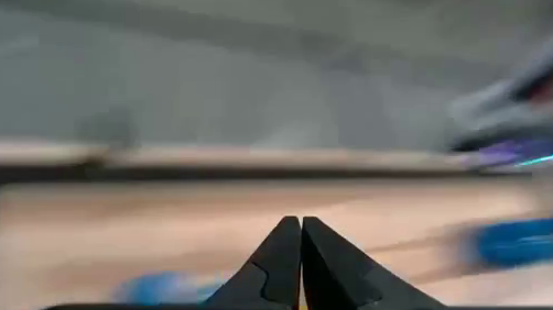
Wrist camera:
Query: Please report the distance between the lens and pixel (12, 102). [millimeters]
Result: Around 1252 millimeters.
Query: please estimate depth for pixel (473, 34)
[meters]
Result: Approximately 2.738 meters.
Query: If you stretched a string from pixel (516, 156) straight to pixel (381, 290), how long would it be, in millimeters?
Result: Straight line: 629 millimeters.
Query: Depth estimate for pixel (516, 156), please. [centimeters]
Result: I'd estimate 57.3 centimeters.
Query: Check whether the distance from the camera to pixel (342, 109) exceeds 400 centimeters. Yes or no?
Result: No
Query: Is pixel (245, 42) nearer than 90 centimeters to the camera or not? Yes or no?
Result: No
